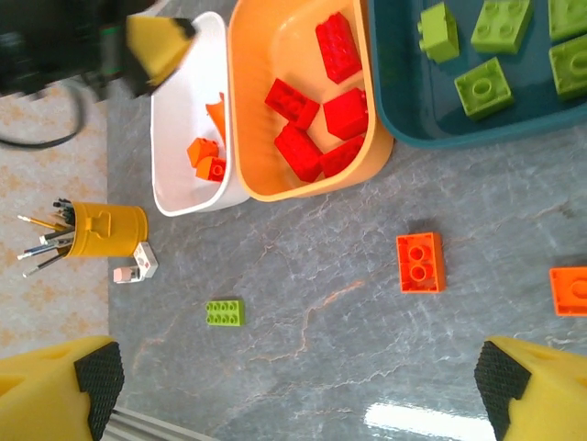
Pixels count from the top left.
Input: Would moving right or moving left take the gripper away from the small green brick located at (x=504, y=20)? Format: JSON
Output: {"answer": "left"}
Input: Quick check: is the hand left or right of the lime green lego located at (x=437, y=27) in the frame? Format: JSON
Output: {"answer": "left"}
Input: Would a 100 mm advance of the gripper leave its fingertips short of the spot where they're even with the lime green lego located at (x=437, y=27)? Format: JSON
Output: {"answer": true}
